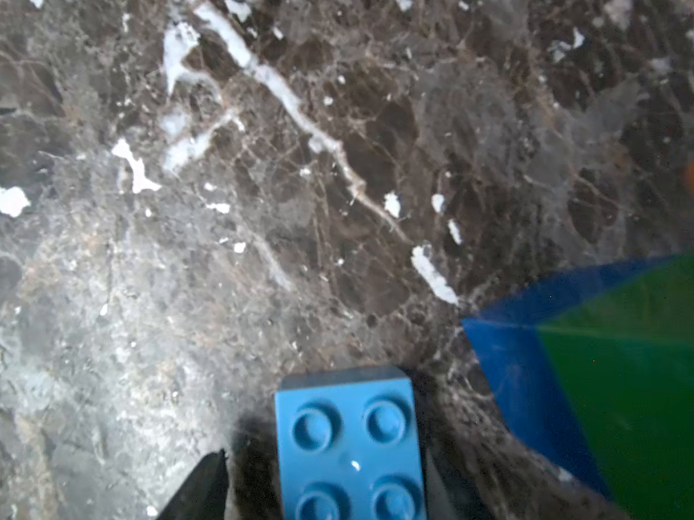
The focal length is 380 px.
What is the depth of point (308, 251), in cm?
11.1
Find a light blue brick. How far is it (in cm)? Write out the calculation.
Pixel: (347, 429)
Endpoints: (279, 463), (419, 449)
Apparent size = √((419 - 279)² + (463 - 449)²) = 141 px
Real size ≈ 3.1 cm
Depth = focal length · real size / apparent size = 380 · 3.1 / 141 = 8.4 cm
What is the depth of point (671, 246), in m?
0.110
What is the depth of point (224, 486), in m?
0.079
